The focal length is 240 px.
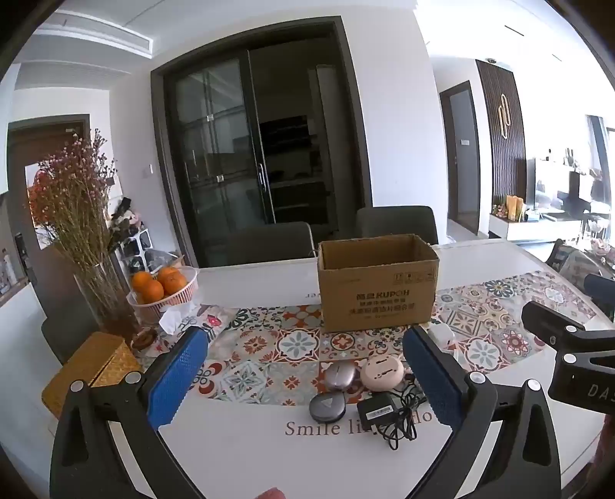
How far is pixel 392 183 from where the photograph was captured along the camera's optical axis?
1491mm

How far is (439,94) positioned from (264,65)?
106.64 inches

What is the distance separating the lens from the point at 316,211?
9.772 feet

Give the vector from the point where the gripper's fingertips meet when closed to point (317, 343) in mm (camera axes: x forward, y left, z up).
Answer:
(329, -26, -133)

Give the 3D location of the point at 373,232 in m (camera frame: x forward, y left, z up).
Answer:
(0.980, -0.292, 0.121)

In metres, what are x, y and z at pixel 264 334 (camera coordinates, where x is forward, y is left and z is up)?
(0.507, 0.090, -0.166)

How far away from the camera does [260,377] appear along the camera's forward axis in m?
0.393

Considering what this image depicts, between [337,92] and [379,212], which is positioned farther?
[337,92]

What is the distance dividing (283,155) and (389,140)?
1.657 metres

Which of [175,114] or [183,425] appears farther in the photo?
[175,114]

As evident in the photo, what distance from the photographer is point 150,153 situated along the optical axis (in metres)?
1.489

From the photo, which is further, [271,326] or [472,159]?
[472,159]

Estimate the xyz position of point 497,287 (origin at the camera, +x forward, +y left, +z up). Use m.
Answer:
(0.492, -0.532, -0.073)

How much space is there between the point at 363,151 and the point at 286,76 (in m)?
1.646

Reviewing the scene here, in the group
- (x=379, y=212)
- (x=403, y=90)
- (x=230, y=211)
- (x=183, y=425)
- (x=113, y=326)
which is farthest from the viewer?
(x=230, y=211)

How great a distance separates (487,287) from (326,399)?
52.2 cm

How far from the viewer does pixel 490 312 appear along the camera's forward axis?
41.9 centimetres

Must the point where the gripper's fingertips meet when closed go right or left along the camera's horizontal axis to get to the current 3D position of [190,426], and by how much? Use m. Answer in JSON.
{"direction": "left", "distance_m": 0.193}

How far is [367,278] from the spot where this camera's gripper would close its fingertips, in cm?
30.3

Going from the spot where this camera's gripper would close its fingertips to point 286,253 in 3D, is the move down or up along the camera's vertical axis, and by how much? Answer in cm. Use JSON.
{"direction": "up", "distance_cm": 6.2}

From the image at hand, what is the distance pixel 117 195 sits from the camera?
5.248 feet

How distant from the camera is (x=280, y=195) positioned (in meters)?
2.943

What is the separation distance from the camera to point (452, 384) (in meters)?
0.063

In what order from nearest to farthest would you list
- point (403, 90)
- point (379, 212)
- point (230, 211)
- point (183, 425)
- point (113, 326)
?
point (183, 425), point (113, 326), point (379, 212), point (403, 90), point (230, 211)

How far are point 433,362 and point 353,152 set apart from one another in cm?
173.6

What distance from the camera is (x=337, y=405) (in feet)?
0.967

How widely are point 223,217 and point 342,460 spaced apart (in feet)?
6.053
